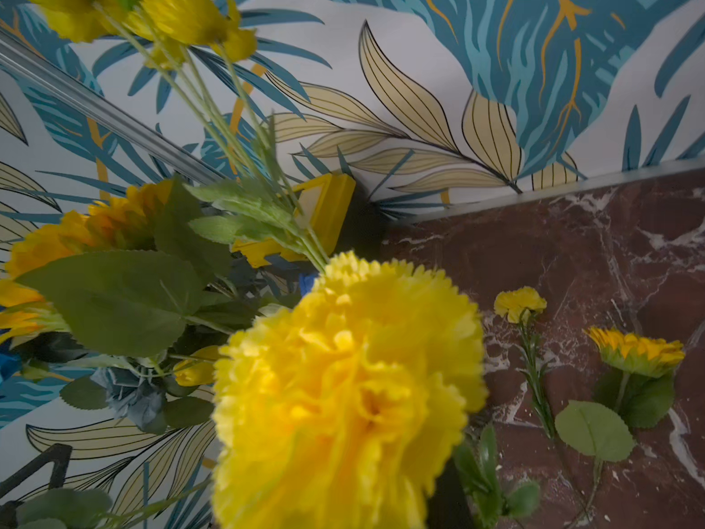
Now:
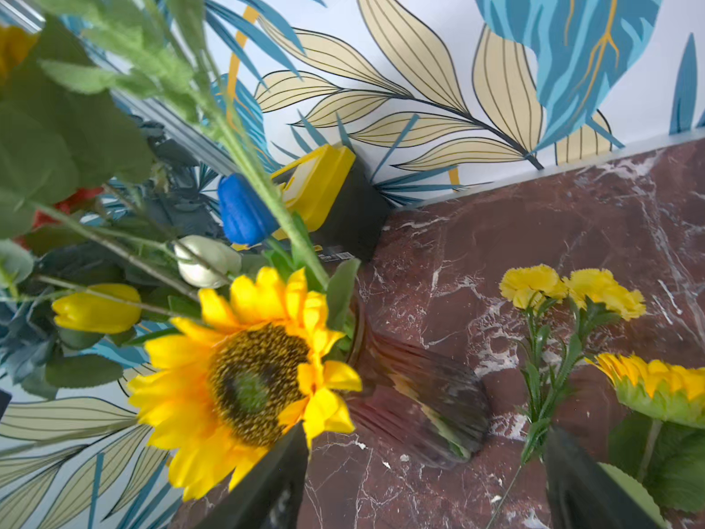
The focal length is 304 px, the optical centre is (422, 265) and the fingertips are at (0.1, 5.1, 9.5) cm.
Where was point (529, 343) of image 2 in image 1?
[525, 348]
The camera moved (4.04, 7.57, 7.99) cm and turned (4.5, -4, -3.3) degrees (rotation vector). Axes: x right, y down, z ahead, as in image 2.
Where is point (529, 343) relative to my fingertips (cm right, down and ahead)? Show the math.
Same point in image 1: (525, 348)
Lens distortion: small
With the camera's turn undone = (525, 348) rotated by (-4.5, 4, 3.3) degrees = (546, 384)
Shift in y = 384 − 343 = 41 px
Pixels from centre = 384 − 265 = 119 px
Depth = (focal length × move down − pixels from centre × move ahead) ÷ shift = (304 × 7.57 − 119 × 7.99) ÷ 41 = (2301.28 − 950.81) ÷ 41 = 1350.47 ÷ 41 = 32.9 cm
Right of the camera ≈ 11.6 cm
Down from the camera ≈ 7.9 cm
From the fingertips = (right, down, depth) − fingertips = (11.6, 7.9, 32.9) − (0.1, 5.1, 9.5) = (11.5, 2.8, 23.4) cm
If I closed now, would that point be between the fingertips? no
